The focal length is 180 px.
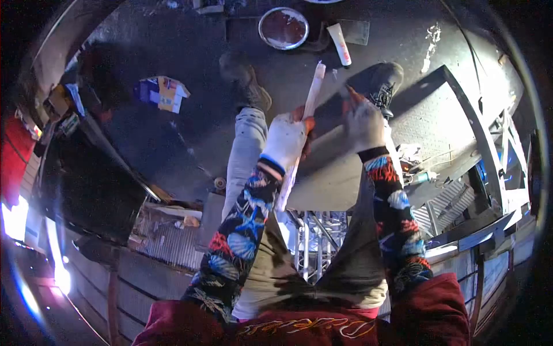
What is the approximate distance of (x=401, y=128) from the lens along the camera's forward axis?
28.42 inches

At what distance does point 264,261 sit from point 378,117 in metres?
0.395

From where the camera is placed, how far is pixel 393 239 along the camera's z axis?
26.3 cm

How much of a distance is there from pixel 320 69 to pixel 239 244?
1.355 ft

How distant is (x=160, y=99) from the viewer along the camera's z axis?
0.691 m

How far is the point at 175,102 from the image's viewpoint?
721mm

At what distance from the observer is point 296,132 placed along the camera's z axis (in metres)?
0.313

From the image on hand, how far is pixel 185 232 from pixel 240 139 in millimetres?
4409

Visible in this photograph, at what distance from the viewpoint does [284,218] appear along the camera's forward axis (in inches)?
142.92

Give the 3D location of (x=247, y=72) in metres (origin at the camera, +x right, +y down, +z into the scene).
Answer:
(-0.096, -0.390, 0.595)

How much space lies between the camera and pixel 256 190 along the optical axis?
0.308 metres

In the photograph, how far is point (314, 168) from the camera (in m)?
1.211

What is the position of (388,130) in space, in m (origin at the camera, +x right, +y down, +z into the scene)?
(0.414, -0.157, 0.517)

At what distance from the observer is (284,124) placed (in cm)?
32.4

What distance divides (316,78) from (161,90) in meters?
0.719

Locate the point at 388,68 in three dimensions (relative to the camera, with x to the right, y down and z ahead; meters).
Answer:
(0.424, -0.386, 0.458)

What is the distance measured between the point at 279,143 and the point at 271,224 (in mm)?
220
